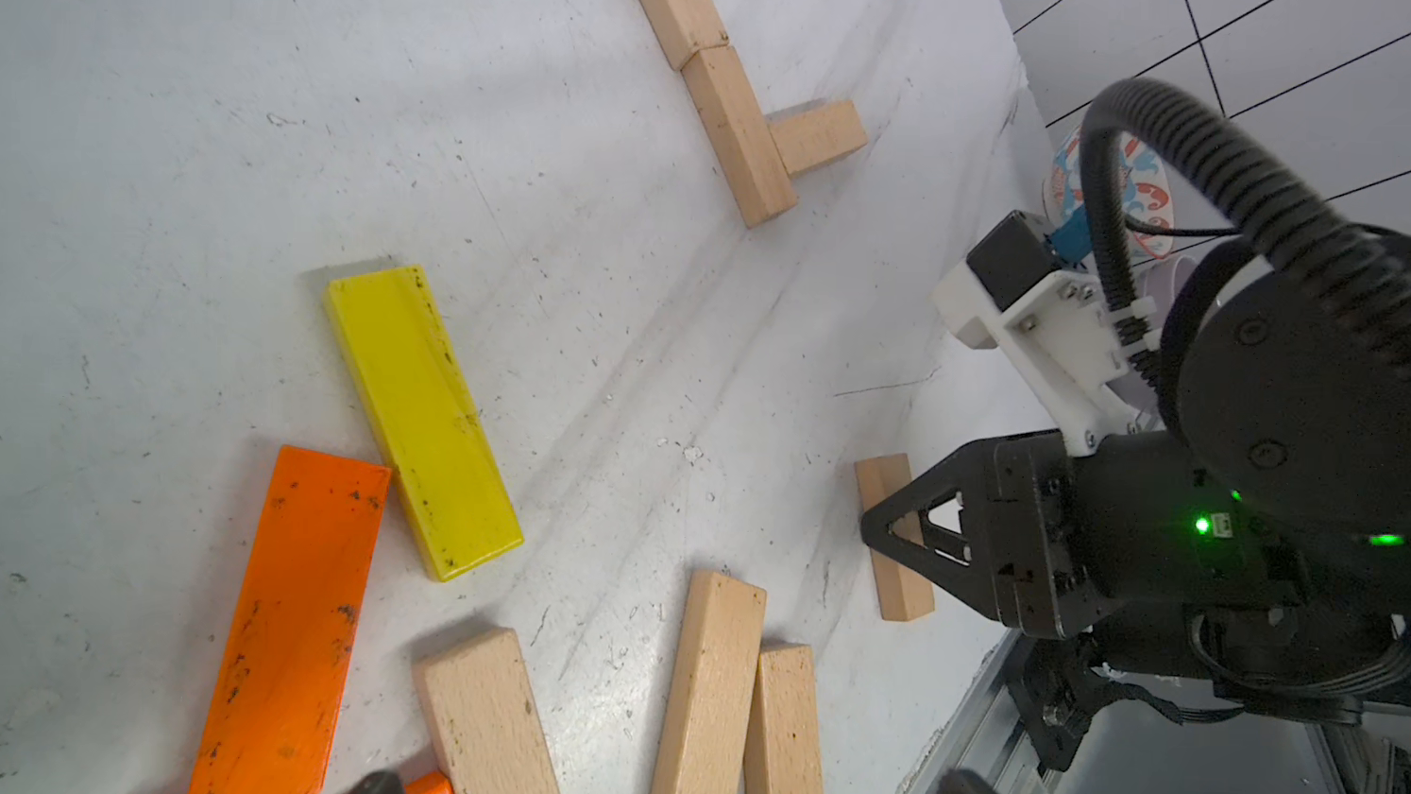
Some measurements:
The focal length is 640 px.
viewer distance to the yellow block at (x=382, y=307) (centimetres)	19.1
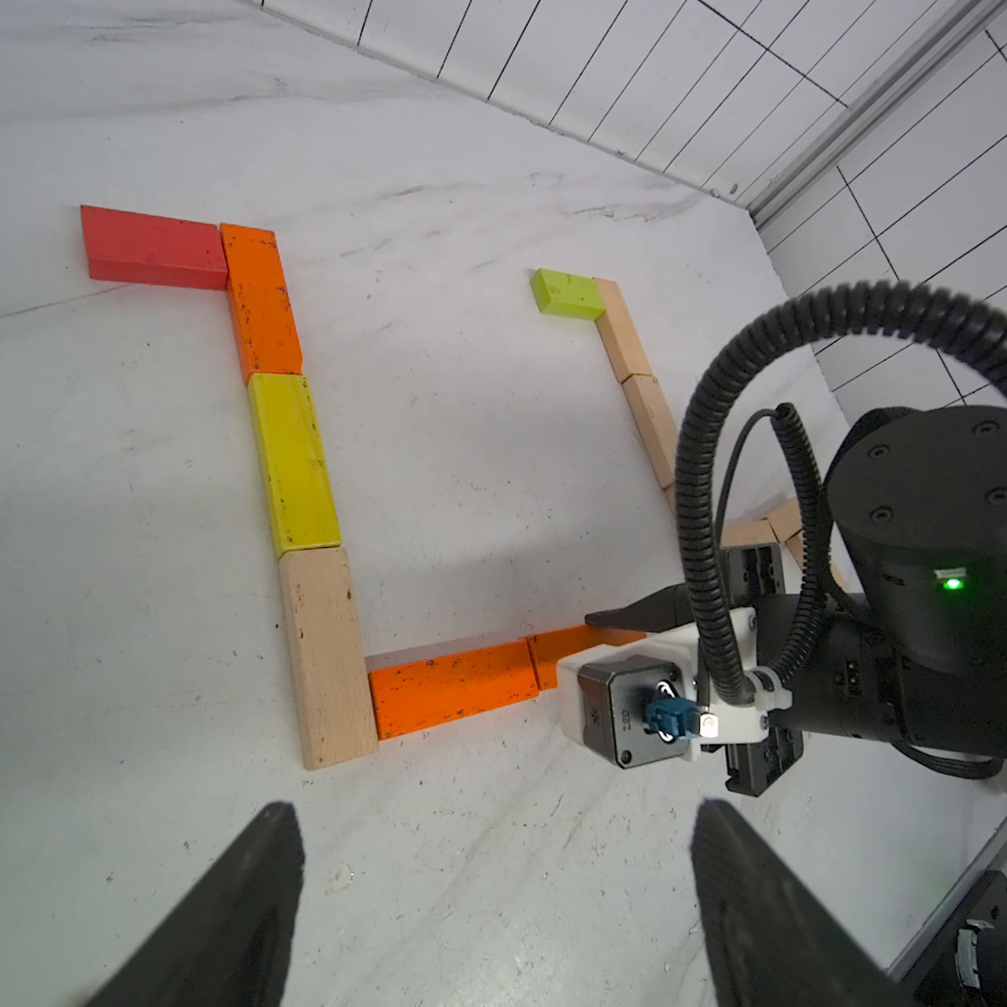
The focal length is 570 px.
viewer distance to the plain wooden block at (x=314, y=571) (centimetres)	26.0
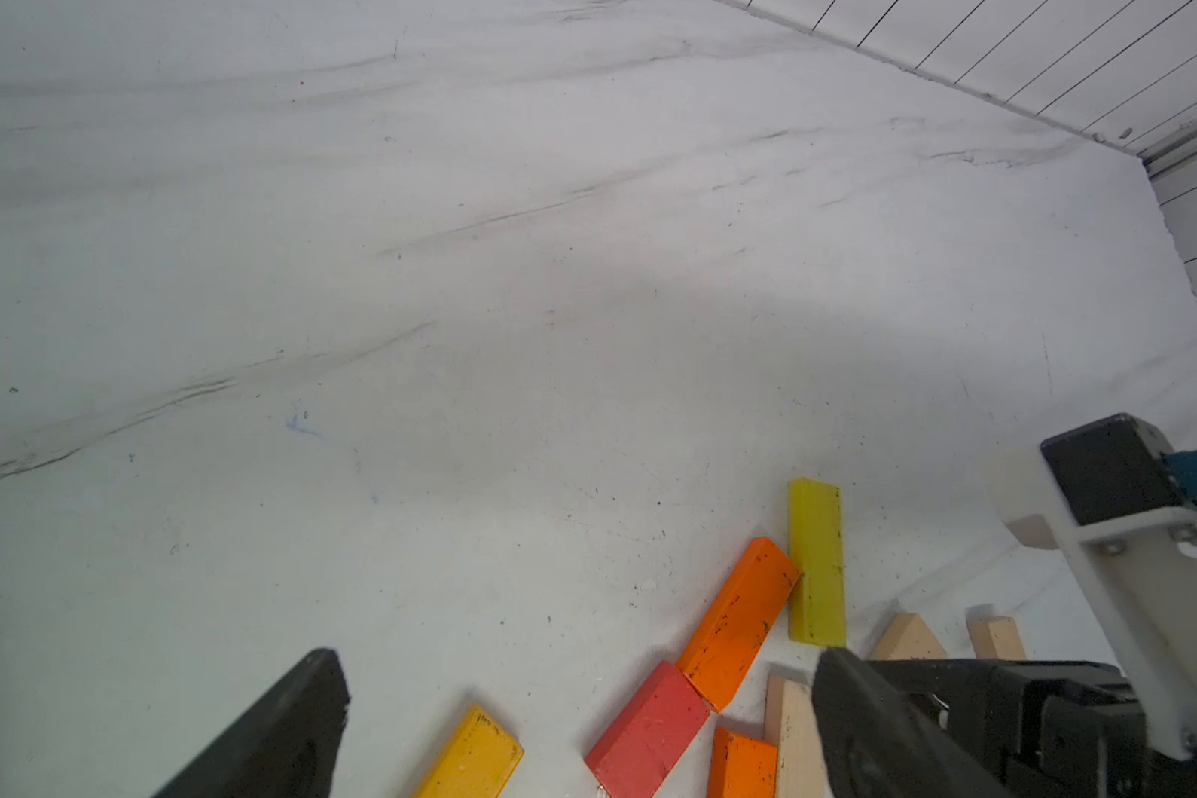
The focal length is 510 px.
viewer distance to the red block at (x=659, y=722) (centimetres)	24.7
